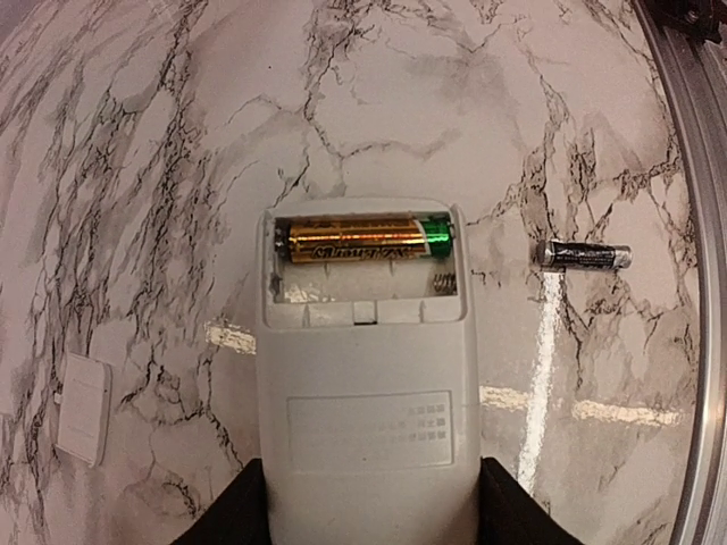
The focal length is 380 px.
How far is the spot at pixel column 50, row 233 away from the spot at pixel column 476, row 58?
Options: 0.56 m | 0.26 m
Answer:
0.26 m
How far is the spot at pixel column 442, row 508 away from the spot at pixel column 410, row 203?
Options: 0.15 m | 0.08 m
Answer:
0.08 m
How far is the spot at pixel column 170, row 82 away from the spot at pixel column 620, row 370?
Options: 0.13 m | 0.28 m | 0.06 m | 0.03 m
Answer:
0.28 m
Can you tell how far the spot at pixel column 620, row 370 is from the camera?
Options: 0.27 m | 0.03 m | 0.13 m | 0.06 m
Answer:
0.13 m
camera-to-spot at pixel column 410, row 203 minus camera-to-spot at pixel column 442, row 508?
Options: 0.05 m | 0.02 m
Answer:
0.02 m
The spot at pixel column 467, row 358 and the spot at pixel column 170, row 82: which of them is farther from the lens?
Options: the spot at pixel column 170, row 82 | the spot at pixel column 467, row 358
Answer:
the spot at pixel column 170, row 82
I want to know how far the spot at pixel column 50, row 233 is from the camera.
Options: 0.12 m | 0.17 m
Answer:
0.17 m
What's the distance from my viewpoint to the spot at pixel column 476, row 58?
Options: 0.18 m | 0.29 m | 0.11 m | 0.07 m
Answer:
0.18 m
